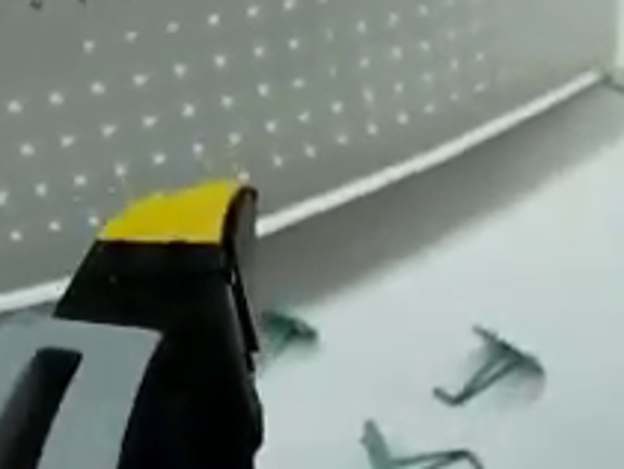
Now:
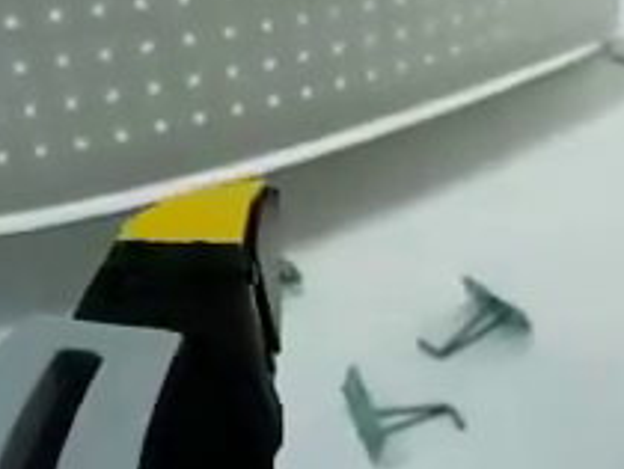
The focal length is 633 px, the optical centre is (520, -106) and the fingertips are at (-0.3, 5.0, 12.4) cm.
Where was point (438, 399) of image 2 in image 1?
[456, 445]
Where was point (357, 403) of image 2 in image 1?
[376, 454]
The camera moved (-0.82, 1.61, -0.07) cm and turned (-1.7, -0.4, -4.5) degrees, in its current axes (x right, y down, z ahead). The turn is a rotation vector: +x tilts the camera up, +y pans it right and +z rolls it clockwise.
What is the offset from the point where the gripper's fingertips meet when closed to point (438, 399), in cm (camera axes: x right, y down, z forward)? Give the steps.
In image 1: (456, 445)
Lens distortion: too large to triangulate
Depth by eye ≈ 20.1 cm
Right of the camera ≈ -3.5 cm
Down from the camera ≈ 21.2 cm
From the fingertips = (right, down, depth) − fingertips = (-3.5, 21.2, 20.1) − (-0.3, 5.0, 12.4) = (-3.2, 16.2, 7.7) cm
Between the fingers? no
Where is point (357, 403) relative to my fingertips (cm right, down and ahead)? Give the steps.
In image 1: (376, 454)
Lens distortion: too large to triangulate
Depth by eye ≈ 18.0 cm
Right of the camera ≈ -6.3 cm
Down from the camera ≈ 19.8 cm
From the fingertips = (right, down, depth) − fingertips = (-6.3, 19.8, 18.0) − (-0.3, 5.0, 12.4) = (-6.0, 14.8, 5.6) cm
Between the fingers? no
